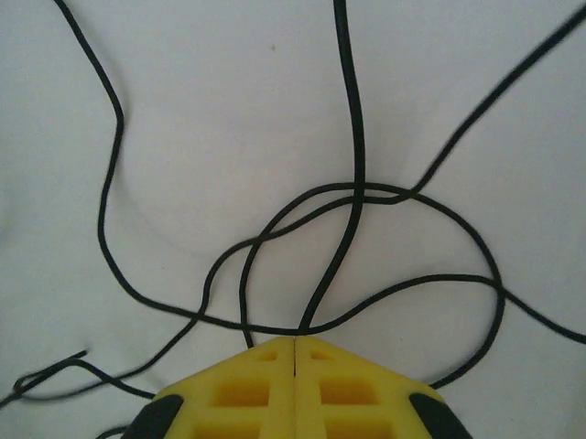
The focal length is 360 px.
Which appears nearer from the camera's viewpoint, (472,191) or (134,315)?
(472,191)

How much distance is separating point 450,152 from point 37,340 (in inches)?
5.44

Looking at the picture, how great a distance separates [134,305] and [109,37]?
0.076 meters

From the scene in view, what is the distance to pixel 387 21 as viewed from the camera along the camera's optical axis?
0.085 metres

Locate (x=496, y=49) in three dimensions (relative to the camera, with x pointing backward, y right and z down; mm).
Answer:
(-84, 49, -40)

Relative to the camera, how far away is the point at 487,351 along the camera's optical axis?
0.099 metres

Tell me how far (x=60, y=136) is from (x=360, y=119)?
84mm

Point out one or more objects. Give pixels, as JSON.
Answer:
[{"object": "black cable", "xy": [352, 183]}]

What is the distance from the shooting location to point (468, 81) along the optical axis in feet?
0.282

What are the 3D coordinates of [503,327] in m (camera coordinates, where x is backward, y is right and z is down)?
(-0.097, 0.058, 0.029)

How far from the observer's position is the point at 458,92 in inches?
3.41

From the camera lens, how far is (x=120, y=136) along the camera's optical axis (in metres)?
0.099

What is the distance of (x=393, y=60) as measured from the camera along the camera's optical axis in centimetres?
8.7

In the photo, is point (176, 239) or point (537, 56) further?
point (176, 239)

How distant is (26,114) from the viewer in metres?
0.102

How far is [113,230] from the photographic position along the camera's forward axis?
10.6 cm

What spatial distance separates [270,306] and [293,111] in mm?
55
